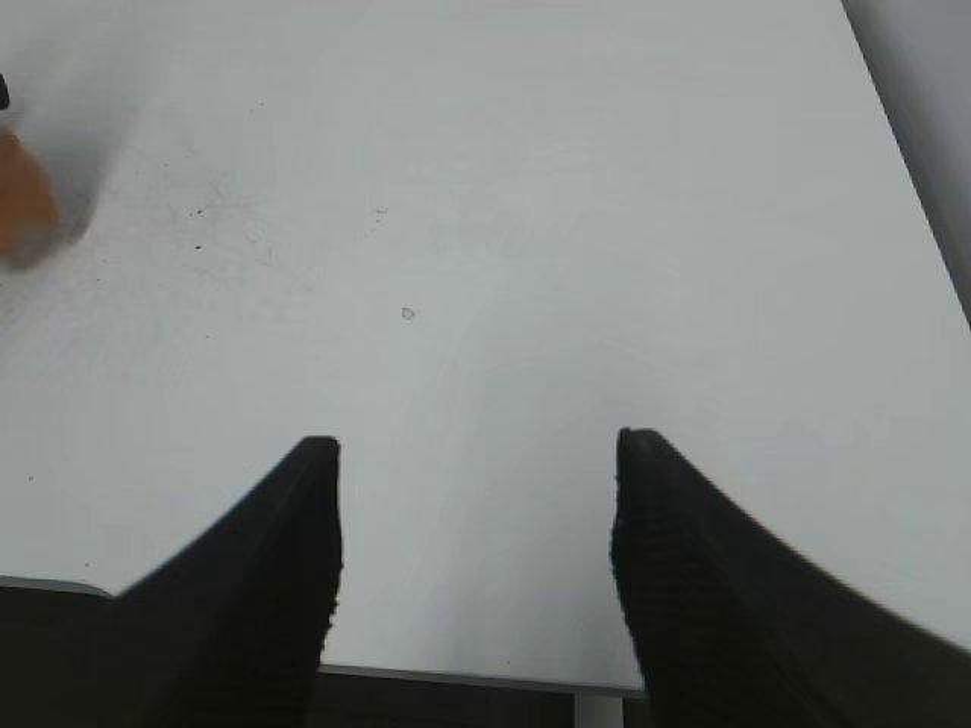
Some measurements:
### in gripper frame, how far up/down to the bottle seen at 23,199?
The TCP, moving up or down in the gripper frame to center on the bottle seen at 23,199, needs to go 28 mm down.

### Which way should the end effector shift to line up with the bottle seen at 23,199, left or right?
In this image, the bottle seen at 23,199 sits on the gripper's left.

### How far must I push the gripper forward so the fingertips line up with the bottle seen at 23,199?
Depth-wise, along the approach, the bottle seen at 23,199 lies in front of the fingers by 310 mm.

